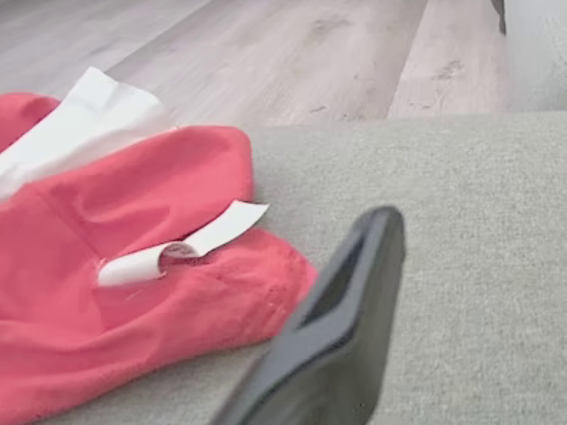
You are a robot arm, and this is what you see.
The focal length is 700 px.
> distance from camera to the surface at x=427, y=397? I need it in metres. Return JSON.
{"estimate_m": 0.232}
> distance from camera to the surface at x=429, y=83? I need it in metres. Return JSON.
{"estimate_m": 1.551}
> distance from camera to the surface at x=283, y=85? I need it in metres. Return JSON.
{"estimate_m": 1.664}
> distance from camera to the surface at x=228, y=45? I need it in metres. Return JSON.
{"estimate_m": 1.988}
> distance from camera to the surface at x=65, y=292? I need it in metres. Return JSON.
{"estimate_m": 0.310}
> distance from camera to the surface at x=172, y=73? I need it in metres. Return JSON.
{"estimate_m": 1.841}
